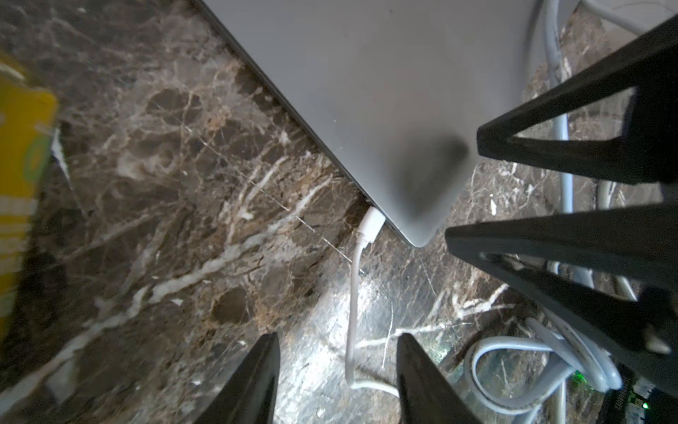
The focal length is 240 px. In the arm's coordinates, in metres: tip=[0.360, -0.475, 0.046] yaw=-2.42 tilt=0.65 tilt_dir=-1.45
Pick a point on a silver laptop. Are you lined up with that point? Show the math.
Silver laptop: at (392, 75)
Going straight down, the gripper lands at: (313, 319)
Error right in the image: about 0.039 m
Error up in the image: about 0.122 m
Image right, in the arm's axes = (cos(yaw), sin(yaw)) = (cos(-2.42), sin(-2.42)) = (-0.751, -0.661)
Image up, in the arm's axes = (-sin(yaw), cos(yaw)) = (0.661, -0.751)
Move = error right * image right + error up * image up = 0.039 * (-0.751, -0.661) + 0.122 * (0.661, -0.751) = (0.051, -0.117) m
Target = tip + move = (0.360, -0.475) + (0.051, -0.117) = (0.411, -0.592) m
Distance to move = sqrt(0.051^2 + (-0.117)^2) = 0.128 m
Lined up (within 0.02 m)? 0.128 >= 0.02, so no
